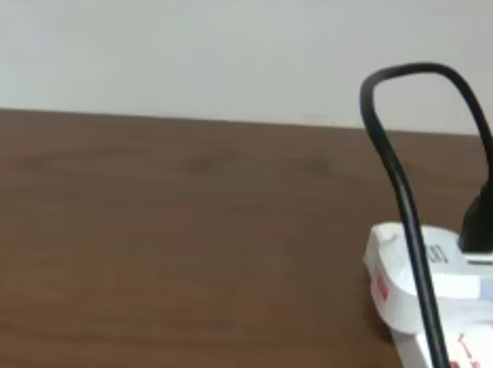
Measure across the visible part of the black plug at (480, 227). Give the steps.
Actual span ≈ 3.4 cm
Edges: (474, 253), (491, 185)
Apparent span = √((491 - 474)² + (253 - 185)²) = 70 px
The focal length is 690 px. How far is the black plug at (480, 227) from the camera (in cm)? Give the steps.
Depth = focal length · actual span / apparent span = 690 · 3.4 / 70 = 33.5 cm
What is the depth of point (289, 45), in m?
0.580
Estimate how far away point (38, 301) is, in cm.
38.3
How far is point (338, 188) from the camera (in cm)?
50.6
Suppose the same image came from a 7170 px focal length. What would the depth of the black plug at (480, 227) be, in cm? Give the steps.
Depth = focal length · actual span / apparent span = 7170 · 3.4 / 70 = 348.3 cm
